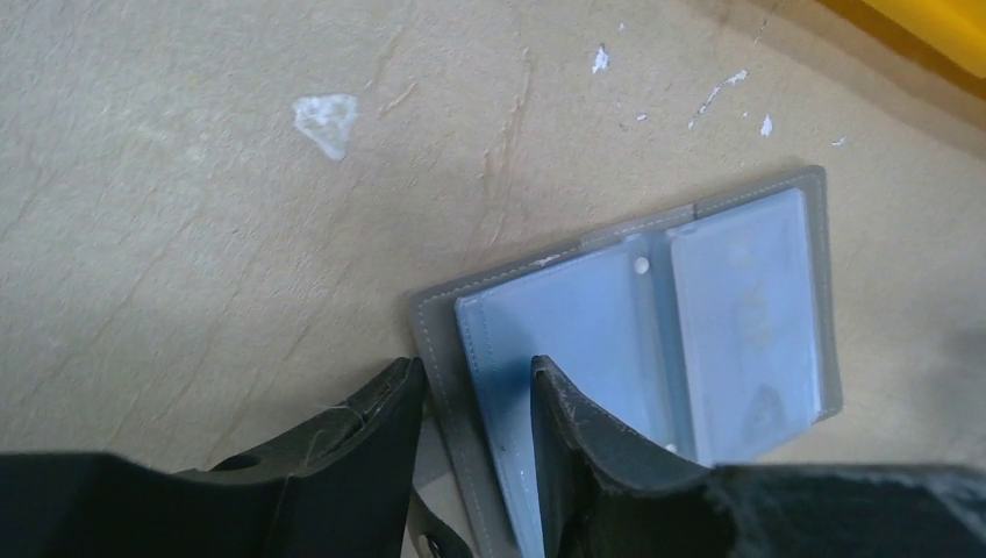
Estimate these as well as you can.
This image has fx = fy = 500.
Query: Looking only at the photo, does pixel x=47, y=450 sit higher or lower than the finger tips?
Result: Lower.
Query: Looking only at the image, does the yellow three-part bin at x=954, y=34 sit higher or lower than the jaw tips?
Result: Higher.
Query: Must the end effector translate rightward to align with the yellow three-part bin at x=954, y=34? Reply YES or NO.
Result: YES.
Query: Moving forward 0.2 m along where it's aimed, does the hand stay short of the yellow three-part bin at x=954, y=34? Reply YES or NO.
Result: NO.
